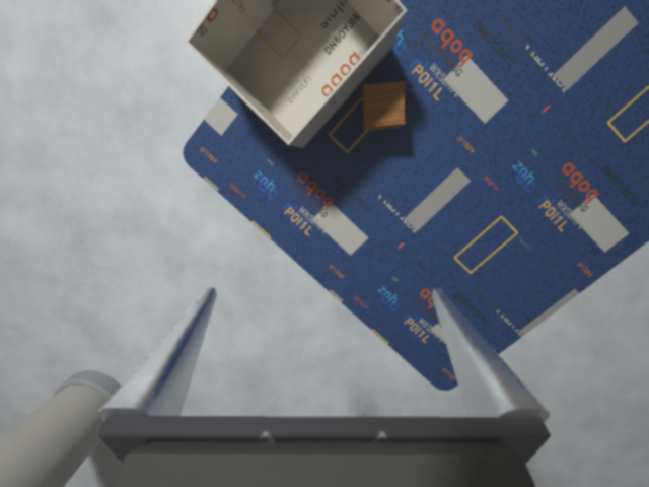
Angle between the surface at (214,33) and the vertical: 0 degrees
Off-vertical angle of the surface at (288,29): 90 degrees
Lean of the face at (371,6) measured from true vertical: 0 degrees
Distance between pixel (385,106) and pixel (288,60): 11 centimeters
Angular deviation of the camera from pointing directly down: 16 degrees
